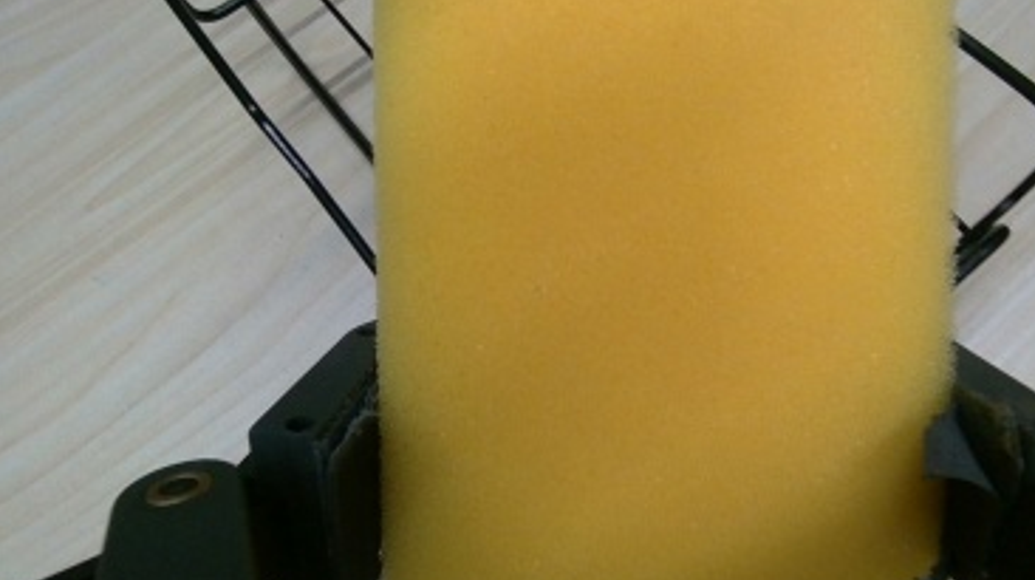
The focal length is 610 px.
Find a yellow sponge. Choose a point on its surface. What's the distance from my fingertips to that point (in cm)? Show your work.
Where the fingertips would meet: pixel (644, 357), depth ~ 11.2 cm
Yellow sponge: pixel (665, 309), depth ~ 7.2 cm
Forward = object depth - fingertip depth = 7.2 - 11.2 = -4.0 cm
Right of the fingertips ~ -0.1 cm
Down from the fingertips ~ -0.8 cm
Distance = sqrt(forward**2 + right**2 + down**2) = sqrt((-4.0)**2 + (-0.1)**2 + (-0.8)**2) = 4.1 cm
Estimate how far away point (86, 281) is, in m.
0.20
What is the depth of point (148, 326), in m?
0.19
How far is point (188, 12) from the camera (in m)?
0.16
